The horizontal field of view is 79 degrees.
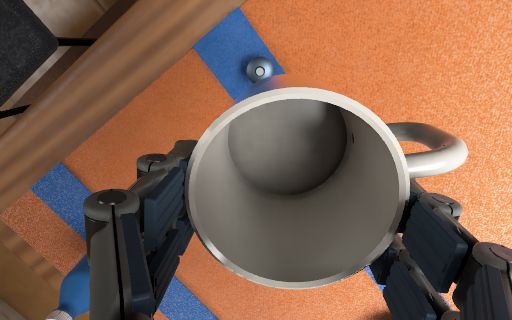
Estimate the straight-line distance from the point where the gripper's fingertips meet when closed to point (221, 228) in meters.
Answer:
0.033

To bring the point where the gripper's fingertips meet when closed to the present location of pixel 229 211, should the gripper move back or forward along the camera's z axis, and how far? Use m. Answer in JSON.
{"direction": "forward", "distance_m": 0.020}

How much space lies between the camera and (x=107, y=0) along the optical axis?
47.78 inches

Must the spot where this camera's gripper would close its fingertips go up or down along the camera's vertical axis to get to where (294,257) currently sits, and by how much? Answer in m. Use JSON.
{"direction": "down", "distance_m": 0.025}

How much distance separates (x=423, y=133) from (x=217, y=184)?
0.111 metres

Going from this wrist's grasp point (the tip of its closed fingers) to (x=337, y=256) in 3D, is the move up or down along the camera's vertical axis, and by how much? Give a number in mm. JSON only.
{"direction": "down", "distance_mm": 21}

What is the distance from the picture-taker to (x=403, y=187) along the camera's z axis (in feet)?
0.393

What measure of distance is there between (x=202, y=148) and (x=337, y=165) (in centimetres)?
11.7

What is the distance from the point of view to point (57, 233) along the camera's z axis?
67.5 cm

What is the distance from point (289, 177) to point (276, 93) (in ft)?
0.360

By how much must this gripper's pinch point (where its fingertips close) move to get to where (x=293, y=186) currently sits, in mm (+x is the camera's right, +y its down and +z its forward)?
(11, -6, 69)

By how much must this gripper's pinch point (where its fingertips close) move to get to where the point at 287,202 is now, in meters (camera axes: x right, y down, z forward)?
(0.006, 0.004, 0.061)

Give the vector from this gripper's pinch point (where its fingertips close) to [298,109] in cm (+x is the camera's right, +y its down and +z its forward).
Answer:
(1.2, -5.6, 5.0)

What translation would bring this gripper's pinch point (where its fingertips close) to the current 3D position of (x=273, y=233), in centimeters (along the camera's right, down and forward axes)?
(-0.5, 1.7, 2.7)

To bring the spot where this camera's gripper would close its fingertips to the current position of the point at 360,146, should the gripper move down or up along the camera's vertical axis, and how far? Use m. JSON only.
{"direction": "up", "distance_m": 0.031}

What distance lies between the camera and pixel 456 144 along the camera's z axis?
5.25 inches

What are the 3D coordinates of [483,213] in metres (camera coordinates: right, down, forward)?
(0.441, 0.104, 0.600)

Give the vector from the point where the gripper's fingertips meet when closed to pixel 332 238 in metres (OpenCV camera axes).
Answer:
(0.025, 0.016, 0.012)

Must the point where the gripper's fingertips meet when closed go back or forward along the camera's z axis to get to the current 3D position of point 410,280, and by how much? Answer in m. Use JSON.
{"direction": "back", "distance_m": 0.028}

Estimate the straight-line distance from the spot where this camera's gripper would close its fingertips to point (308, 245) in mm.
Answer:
29
